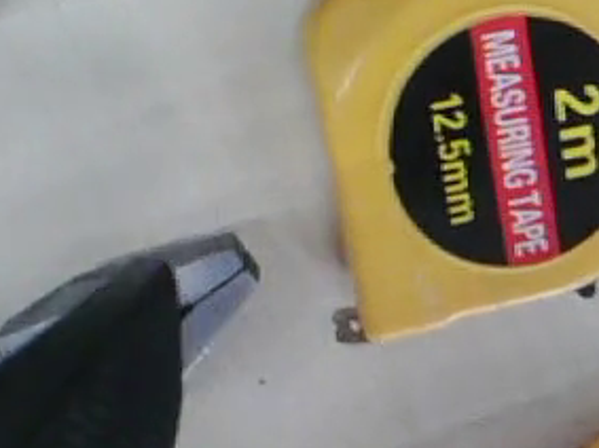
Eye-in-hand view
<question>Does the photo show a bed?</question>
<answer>nope</answer>
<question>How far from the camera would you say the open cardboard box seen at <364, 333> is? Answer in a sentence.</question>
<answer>I don't see an open cardboard box.</answer>
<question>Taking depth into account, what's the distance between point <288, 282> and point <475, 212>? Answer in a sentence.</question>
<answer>I'd say 4.0 centimetres.</answer>
